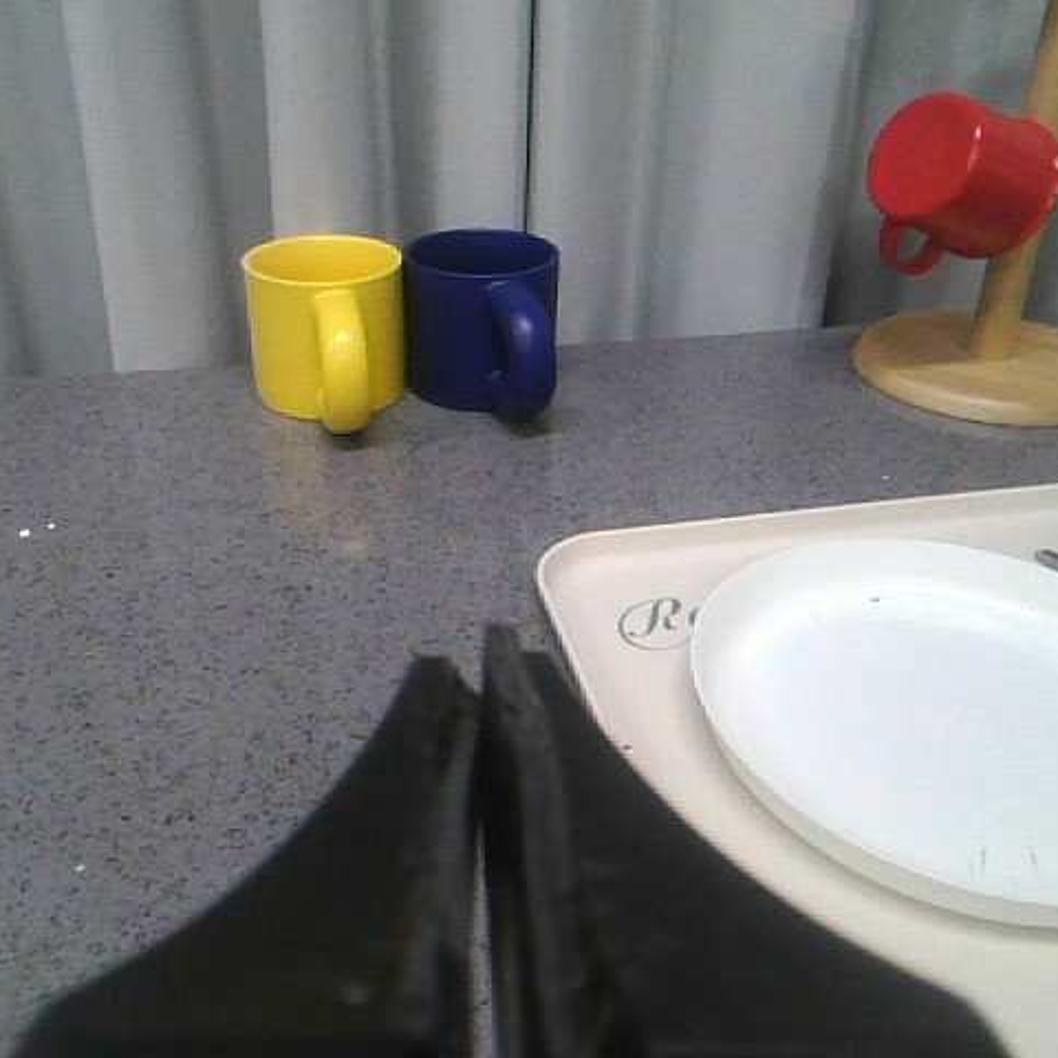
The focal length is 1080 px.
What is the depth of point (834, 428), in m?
0.59
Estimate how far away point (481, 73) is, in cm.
60.8
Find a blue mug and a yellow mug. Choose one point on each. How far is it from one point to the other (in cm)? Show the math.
Blue mug: pixel (481, 285), depth ≈ 57.1 cm
Yellow mug: pixel (325, 292), depth ≈ 56.2 cm
Offset across the image ≈ 8.2 cm
Depth offset = 57.1 - 56.2 = 0.9 cm
Total distance = √(offset across the image² + depth offset²) = √(8.2² + 0.9²) = 8.2 cm
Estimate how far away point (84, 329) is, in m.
0.67
